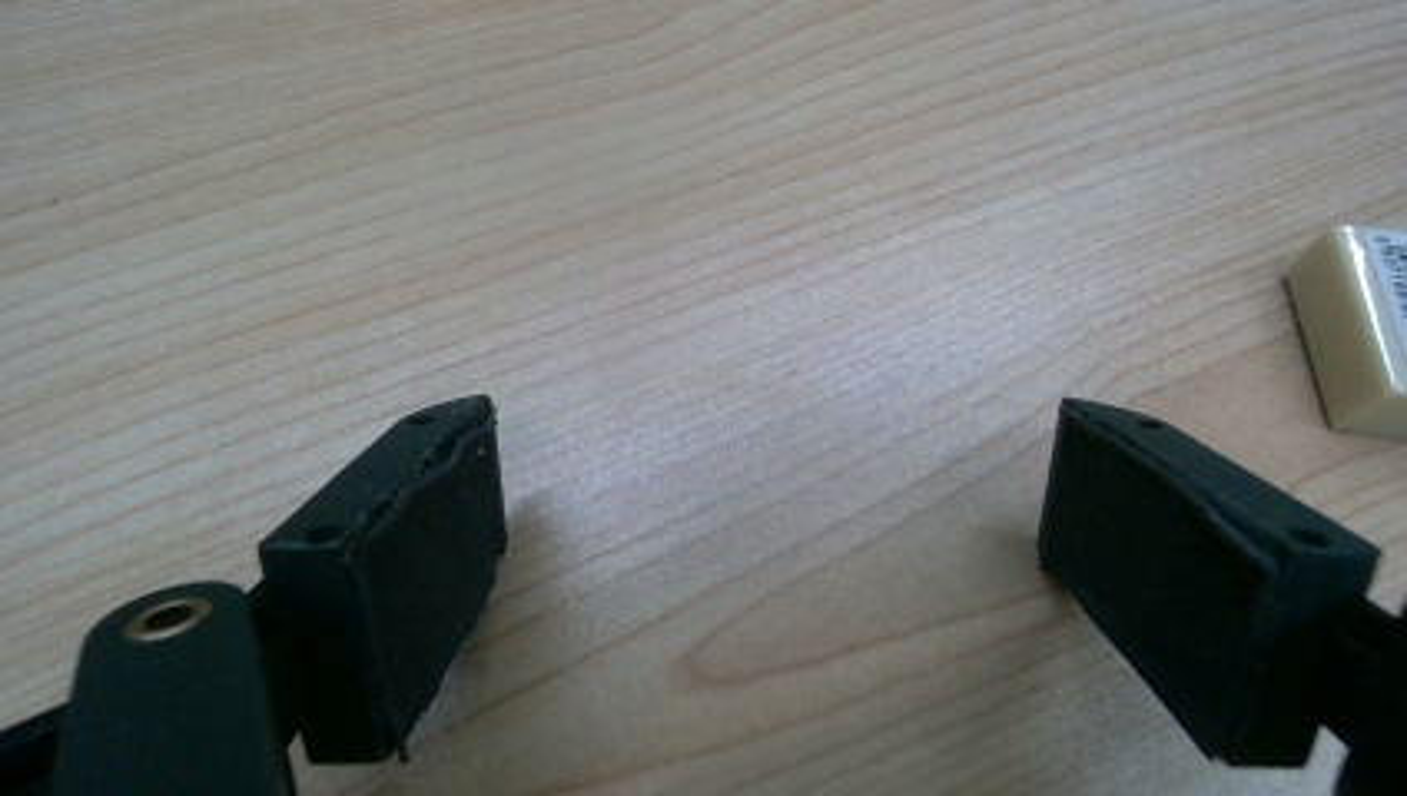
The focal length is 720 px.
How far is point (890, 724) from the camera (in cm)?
9.2
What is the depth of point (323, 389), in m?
0.115
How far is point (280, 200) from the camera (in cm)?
13.4
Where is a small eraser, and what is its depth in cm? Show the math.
Position in the image: (1345, 276)
Opposite edges: (1347, 227), (1347, 429)
Apparent span = 429 - 227 = 202 px
True span ≈ 3.3 cm
Depth = focal length · true span / apparent span = 720 · 3.3 / 202 = 11.8 cm
